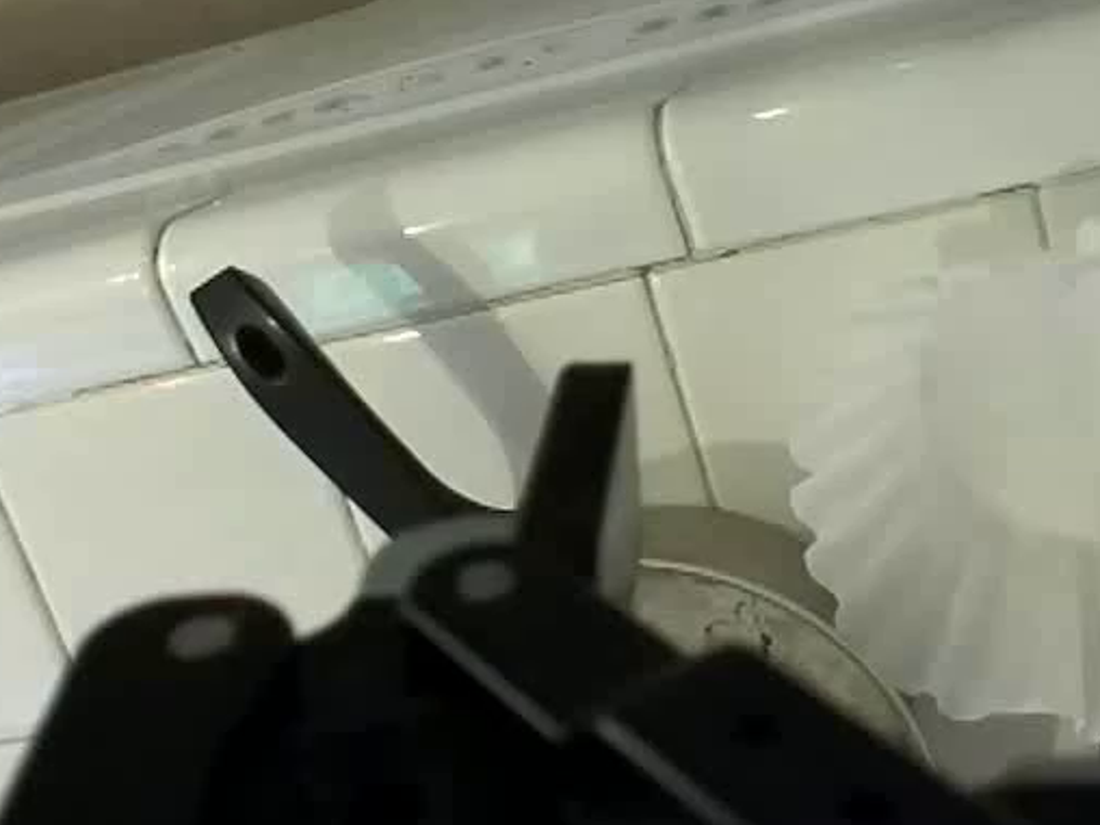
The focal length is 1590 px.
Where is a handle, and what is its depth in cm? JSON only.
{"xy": [278, 360], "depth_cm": 42.0}
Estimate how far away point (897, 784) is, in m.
0.088
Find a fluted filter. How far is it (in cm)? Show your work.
Location: (1057, 512)
Opposite edges: (1049, 258), (1066, 717)
Size in the image = sqrt((1066 - 1049)^2 + (717 - 258)^2) = 459 px
Actual size ≈ 12.0 cm
Distance = focal length * actual size / size in the image = 1590 * 12.0 / 459 = 41.6 cm
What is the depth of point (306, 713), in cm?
10.9
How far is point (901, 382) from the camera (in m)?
0.443
